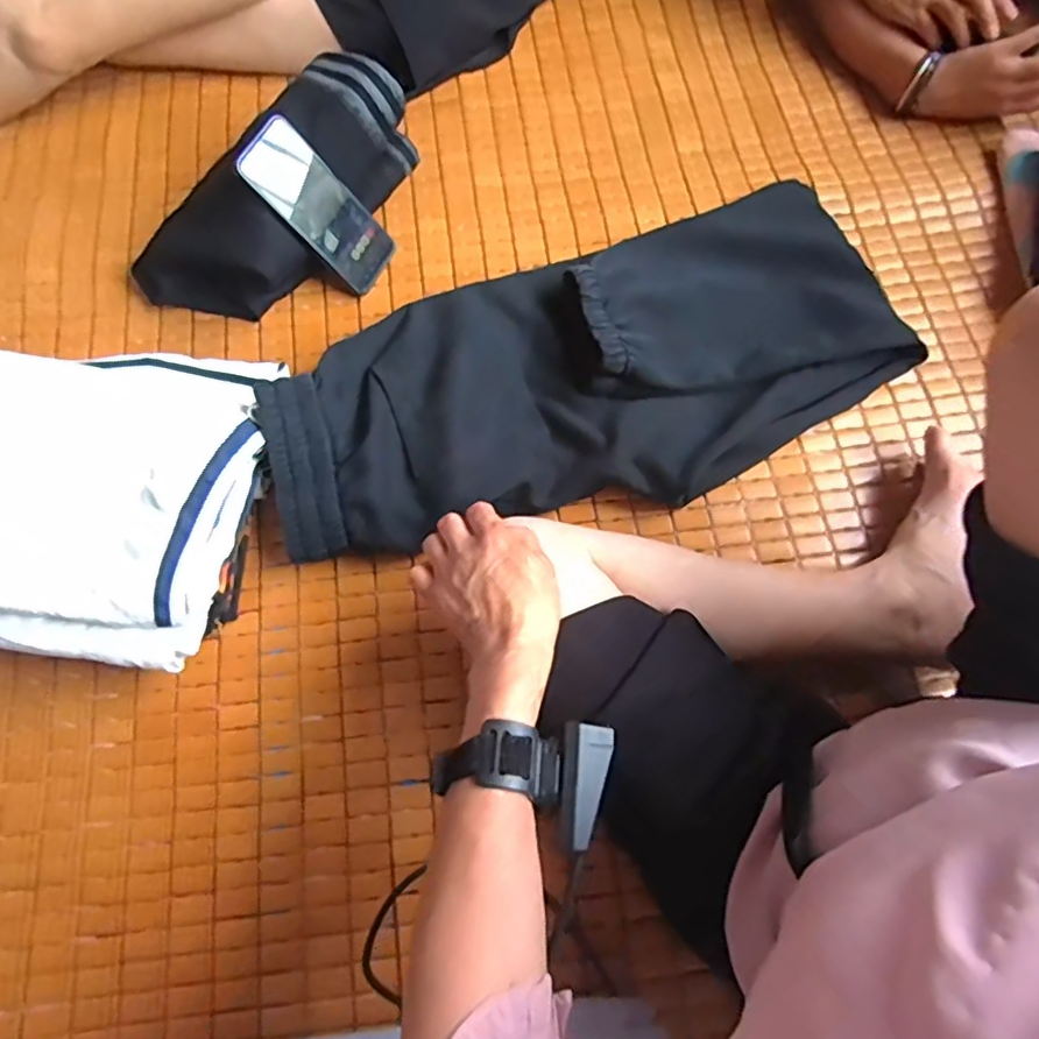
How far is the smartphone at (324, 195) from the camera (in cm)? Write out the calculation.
Opposite edges: (251, 139), (380, 275)
Physical size across the view ≈ 18.8 cm
Size in the image = sqrt((380 - 251)^2 + (275 - 139)^2) = 187 px
Focal length ≈ 660 px
Distance = focal length * physical size / size in the image = 660 * 18.8 / 187 = 66.4 cm
